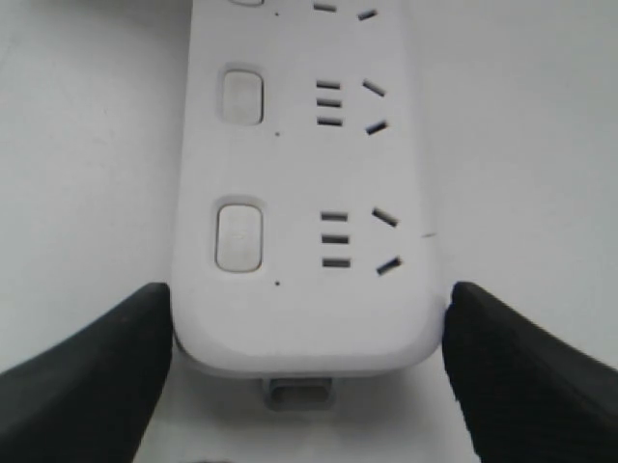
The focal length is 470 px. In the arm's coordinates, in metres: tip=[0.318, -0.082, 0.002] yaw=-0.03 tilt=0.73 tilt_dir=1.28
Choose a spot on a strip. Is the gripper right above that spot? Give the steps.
Strip: pixel (309, 193)
Going straight down, the gripper lands at: (313, 336)
Gap right in the image ≈ -0.005 m
Gap up in the image ≈ 0.032 m
Image right, in the arm's axes = (cos(yaw), sin(yaw)) = (cos(-0.03), sin(-0.03)) = (1.000, -0.030)
Image up, in the arm's axes = (-sin(yaw), cos(yaw)) = (0.030, 1.000)
Move = gap right · image right + gap up · image up = -0.005 · (1.000, -0.030) + 0.032 · (0.030, 1.000) = (-0.004, 0.032) m
New position = tip + move = (0.318, -0.082) + (-0.004, 0.032) = (0.314, -0.050) m
Length of the move = √((-0.004)² + 0.032²) = 0.032 m
Lined up (within 0.02 m)? 0.032 ≥ 0.02, so no
